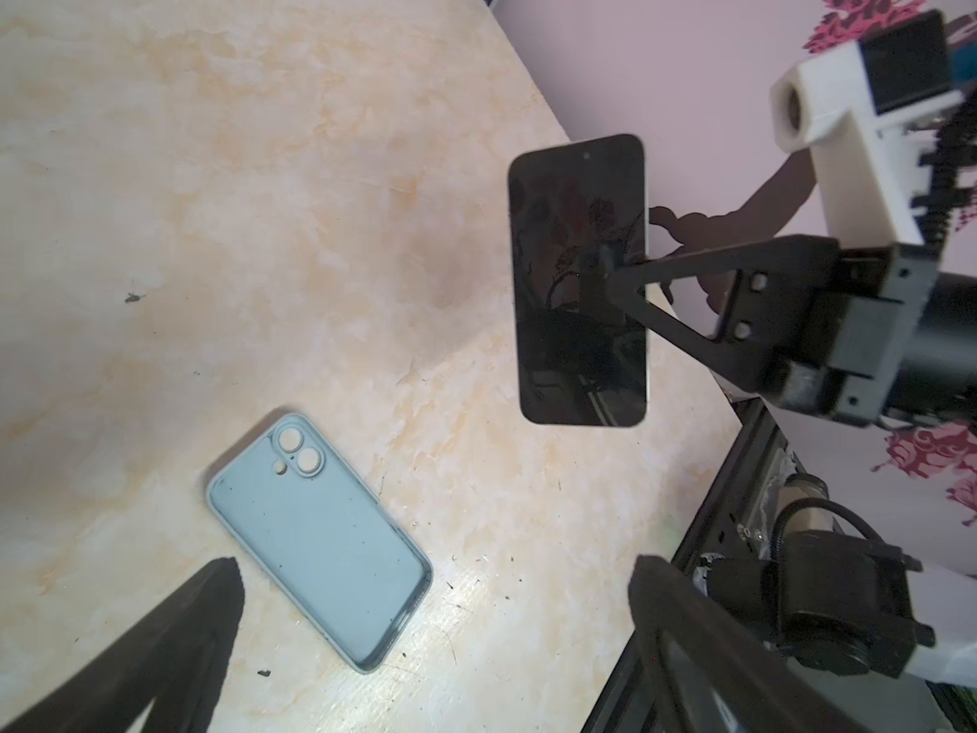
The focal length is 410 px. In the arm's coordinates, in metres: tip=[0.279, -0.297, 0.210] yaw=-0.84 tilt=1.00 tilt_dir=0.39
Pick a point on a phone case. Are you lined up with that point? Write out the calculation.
Phone case: at (311, 525)
Spot straight below the gripper: (284, 569)
Offset right in the picture ≈ 0.014 m
Offset up in the picture ≈ 0.024 m
Picture right, in the arm's axes = (cos(yaw), sin(yaw)) = (cos(-0.84), sin(-0.84)) = (0.667, -0.745)
Picture up, in the arm's axes = (-sin(yaw), cos(yaw)) = (0.745, 0.667)
Move = offset right × picture right + offset up × picture up = 0.014 × (0.667, -0.745) + 0.024 × (0.745, 0.667) = (0.027, 0.006) m
Goal = tip + move = (0.279, -0.297) + (0.027, 0.006) = (0.306, -0.291) m
Distance to move = √(0.027² + 0.006²) = 0.028 m
Lined up (within 0.02 m)? 0.028 ≥ 0.02, so no
